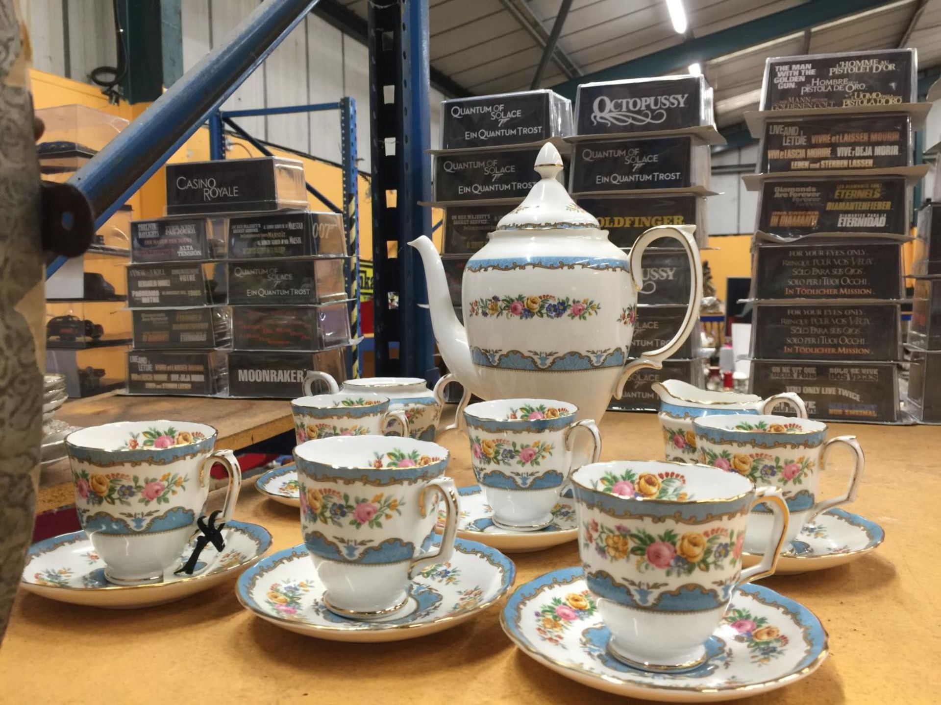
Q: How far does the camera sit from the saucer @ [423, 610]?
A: 546 millimeters
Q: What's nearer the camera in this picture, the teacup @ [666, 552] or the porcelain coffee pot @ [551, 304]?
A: The teacup
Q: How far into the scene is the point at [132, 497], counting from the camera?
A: 562 millimeters
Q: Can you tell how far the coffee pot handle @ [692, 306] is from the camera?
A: 776 millimeters
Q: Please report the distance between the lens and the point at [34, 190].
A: 395 millimeters
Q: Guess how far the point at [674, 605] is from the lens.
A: 495 millimeters
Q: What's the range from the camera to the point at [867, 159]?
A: 1002 millimeters
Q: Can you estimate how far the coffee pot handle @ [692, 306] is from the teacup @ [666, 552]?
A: 311 millimeters
